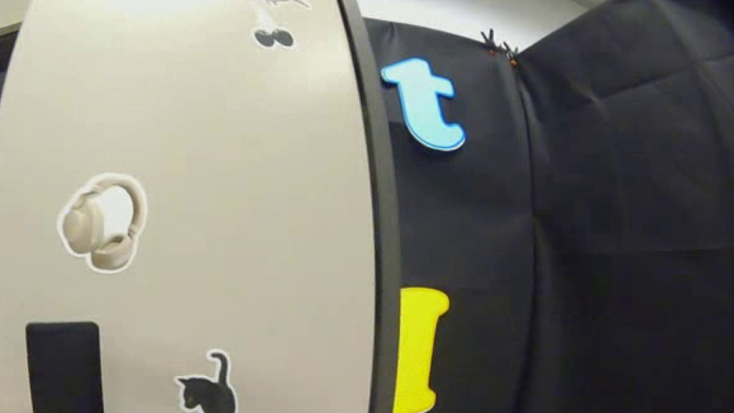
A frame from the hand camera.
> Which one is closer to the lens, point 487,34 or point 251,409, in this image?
point 251,409
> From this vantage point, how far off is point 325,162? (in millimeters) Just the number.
301
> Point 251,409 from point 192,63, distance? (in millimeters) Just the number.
291
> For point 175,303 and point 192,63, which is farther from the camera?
point 192,63
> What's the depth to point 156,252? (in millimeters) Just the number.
231
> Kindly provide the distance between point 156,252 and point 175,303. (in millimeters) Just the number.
40
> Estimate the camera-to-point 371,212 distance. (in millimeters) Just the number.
307
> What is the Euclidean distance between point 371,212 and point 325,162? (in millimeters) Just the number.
53
